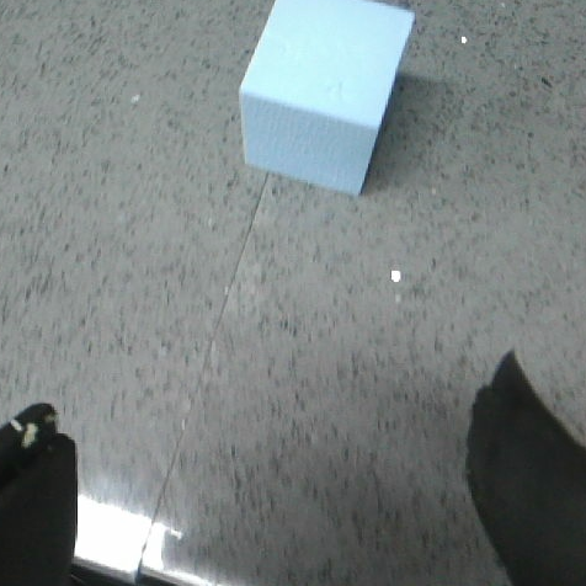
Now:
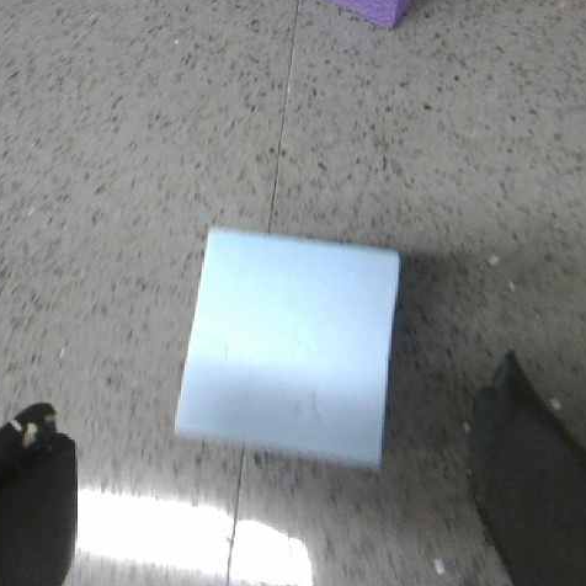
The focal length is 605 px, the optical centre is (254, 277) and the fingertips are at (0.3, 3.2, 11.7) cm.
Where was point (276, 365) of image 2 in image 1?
[318, 63]
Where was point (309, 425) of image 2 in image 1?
[335, 100]
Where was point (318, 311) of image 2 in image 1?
[352, 37]
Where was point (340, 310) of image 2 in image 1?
[367, 40]
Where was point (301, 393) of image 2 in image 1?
[332, 81]
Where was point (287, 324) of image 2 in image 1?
[329, 41]
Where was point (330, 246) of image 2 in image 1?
[367, 3]
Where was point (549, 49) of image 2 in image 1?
out of view
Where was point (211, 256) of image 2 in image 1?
out of view
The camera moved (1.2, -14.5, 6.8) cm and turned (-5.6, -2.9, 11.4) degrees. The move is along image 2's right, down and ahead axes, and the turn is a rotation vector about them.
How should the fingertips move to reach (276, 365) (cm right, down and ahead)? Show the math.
In image 1: (318, 63)
Lens distortion: small
Corrected for the turn = (318, 63) rotated by (5.6, 2.9, -11.4) degrees = (301, -19)
Shift in y = -19 - 365 = -384 px
Pixels from centre = -19 - 277 = -296 px
Depth = (focal length * move down - pixels from centre * move ahead) / shift = (605 * (-14.5) - (-296) * 6.8) / (-384) = (-8772.5 - (-2012.8)) / (-384) = -6759.7 / (-384) = 17.6 cm
Right of the camera = (x - centre x) * depth / focal length = (276 - 254) * 17.6 / 605 = 0.6 cm
Down from the camera = (y - centre y) * depth / focal length = (365 - 277) * 17.6 / 605 = 2.6 cm
Offset = (right, down, depth) - fingertips = (0.6, 2.6, 17.6) - (0.3, 3.2, 11.7) = (0.3, -0.6, 5.9) cm
Between the fingers? no
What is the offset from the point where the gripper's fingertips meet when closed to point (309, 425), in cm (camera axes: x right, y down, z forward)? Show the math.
In image 1: (335, 100)
Lens distortion: small
Corrected for the turn = (335, 100) rotated by (5.6, 2.9, -11.4) degrees = (325, 16)
Shift in y = 16 - 425 = -409 px
Pixels from centre = 16 - 277 = -261 px
Depth = (focal length * move down - pixels from centre * move ahead) / shift = (605 * (-14.5) - (-261) * 6.8) / (-409) = (-8772.5 - (-1774.8)) / (-409) = -6997.7 / (-409) = 17.1 cm
Right of the camera = (x - centre x) * depth / focal length = (309 - 254) * 17.1 / 605 = 1.6 cm
Down from the camera = (y - centre y) * depth / focal length = (425 - 277) * 17.1 / 605 = 4.2 cm
Offset = (right, down, depth) - fingertips = (1.6, 4.2, 17.1) - (0.3, 3.2, 11.7) = (1.3, 1.0, 5.4) cm
Between the fingers? no
